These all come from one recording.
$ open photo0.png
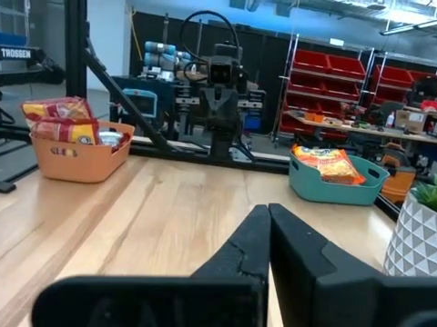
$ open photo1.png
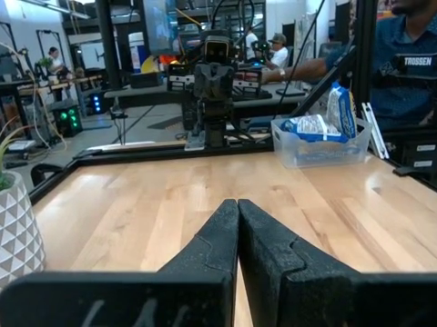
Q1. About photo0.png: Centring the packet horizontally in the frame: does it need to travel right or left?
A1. right

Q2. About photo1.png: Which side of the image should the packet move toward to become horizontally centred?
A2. left

